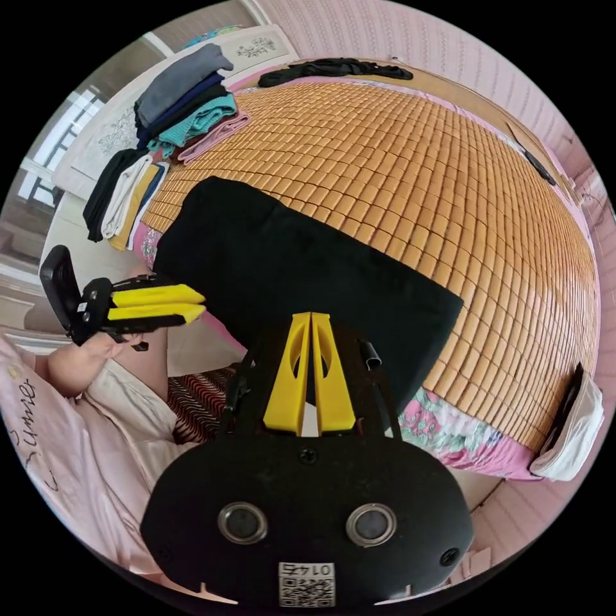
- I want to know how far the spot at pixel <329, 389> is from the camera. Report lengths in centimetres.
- 7.0 cm.
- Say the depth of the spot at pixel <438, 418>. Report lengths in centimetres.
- 19.2 cm.
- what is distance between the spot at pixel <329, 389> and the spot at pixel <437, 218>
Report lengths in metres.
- 0.308 m.
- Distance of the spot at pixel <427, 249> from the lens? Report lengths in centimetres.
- 21.9 cm.
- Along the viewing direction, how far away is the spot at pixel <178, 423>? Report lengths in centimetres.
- 30.2 cm.
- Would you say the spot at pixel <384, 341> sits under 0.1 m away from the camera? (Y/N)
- N.
